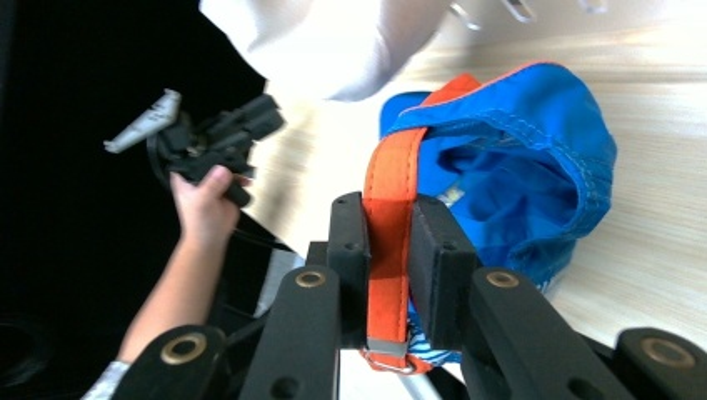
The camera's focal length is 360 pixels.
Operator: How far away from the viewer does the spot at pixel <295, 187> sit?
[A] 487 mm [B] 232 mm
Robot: A
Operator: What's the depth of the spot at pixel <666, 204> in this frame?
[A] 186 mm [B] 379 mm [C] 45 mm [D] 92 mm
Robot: A
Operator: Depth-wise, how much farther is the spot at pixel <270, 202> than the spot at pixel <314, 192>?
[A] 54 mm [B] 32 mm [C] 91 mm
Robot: C
